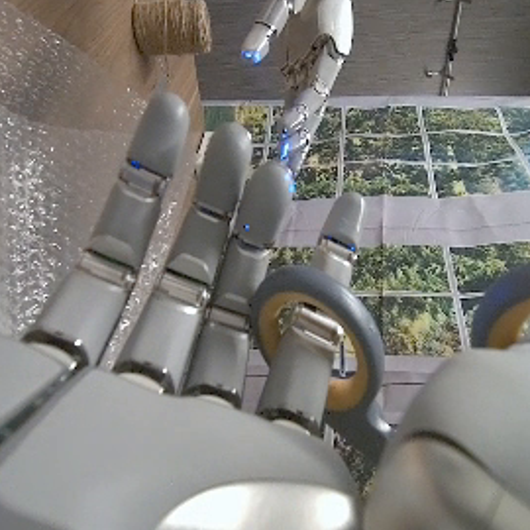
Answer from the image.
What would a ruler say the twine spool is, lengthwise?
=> about 114 mm
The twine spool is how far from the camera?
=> about 659 mm
